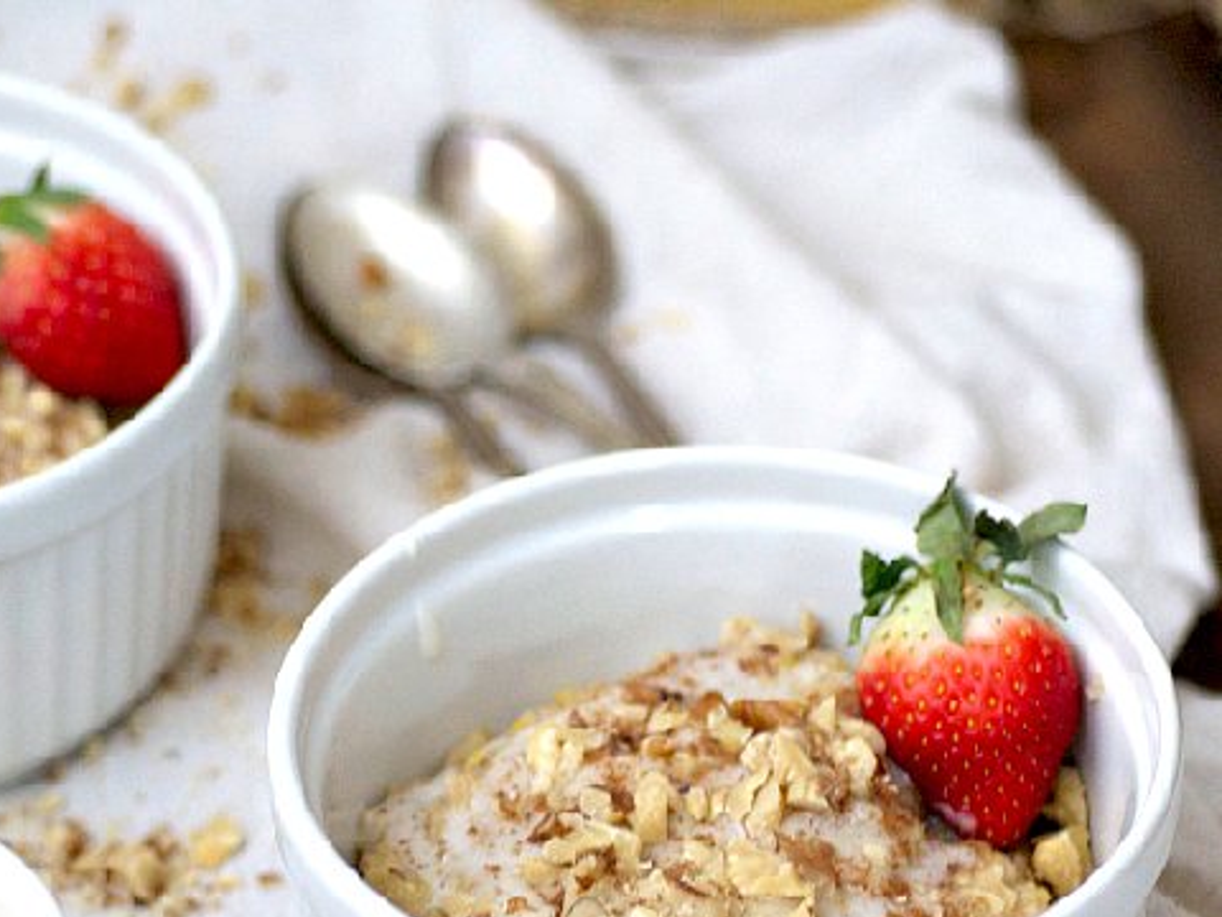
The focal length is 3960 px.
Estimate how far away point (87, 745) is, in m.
0.54
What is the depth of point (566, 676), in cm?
51.1
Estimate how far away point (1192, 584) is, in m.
0.56
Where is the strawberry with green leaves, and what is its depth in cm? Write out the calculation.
Position in the image: (971, 666)
Endpoints: (953, 477), (989, 841)
Apparent span = √((989 − 953)² + (841 − 477)²) = 366 px
Physical span ≈ 4.4 cm
Distance = focal length × physical span ÷ apparent span = 3960 × 4.4 ÷ 366 = 47.6 cm
